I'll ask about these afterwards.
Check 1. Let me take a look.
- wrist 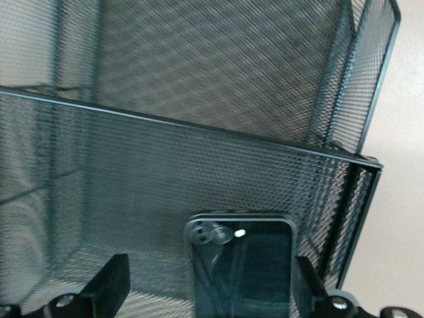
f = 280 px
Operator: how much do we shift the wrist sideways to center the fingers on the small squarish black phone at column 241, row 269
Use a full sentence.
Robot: To be in line with the small squarish black phone at column 241, row 269, the fingertips should slide 1.8 cm right.
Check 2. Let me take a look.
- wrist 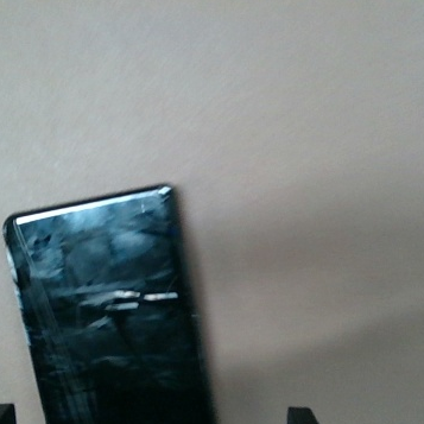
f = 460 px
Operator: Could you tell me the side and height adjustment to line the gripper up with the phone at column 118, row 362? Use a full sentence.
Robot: Relative to where the gripper currently aims, the phone at column 118, row 362 lies 1.7 cm left and 1.0 cm up.
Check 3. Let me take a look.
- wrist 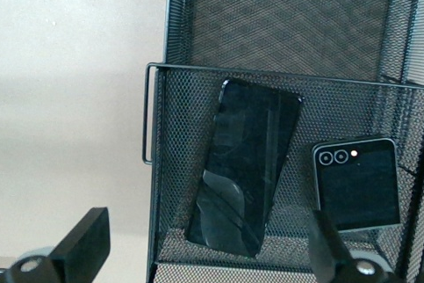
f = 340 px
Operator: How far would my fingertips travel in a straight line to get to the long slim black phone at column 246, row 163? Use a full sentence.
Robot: The long slim black phone at column 246, row 163 lies roughly 15.2 cm from the fingertips.
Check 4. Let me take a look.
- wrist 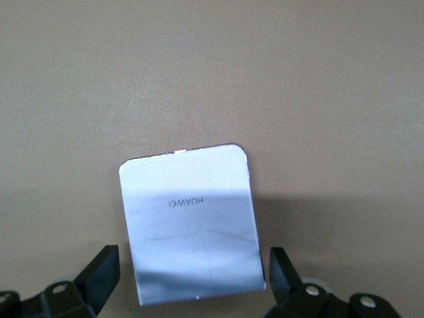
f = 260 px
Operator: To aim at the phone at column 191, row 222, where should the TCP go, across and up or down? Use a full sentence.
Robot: The planar move that aligns the end effector with the phone at column 191, row 222 is 0.2 cm left and 2.9 cm up.
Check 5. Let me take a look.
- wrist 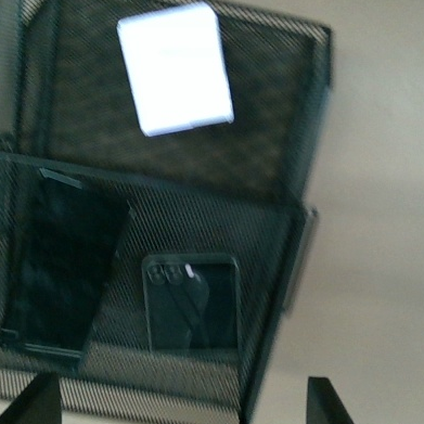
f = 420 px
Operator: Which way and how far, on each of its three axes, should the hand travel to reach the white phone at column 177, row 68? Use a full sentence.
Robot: Seen from the gripper's frame, the fingertips reach the white phone at column 177, row 68 by moving 2.3 cm left, 18.8 cm up and 25.6 cm forward.
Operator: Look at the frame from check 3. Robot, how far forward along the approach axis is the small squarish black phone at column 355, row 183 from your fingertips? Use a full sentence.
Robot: Along the tool axis, the small squarish black phone at column 355, row 183 sits beyond the tool tip by 13.0 cm.
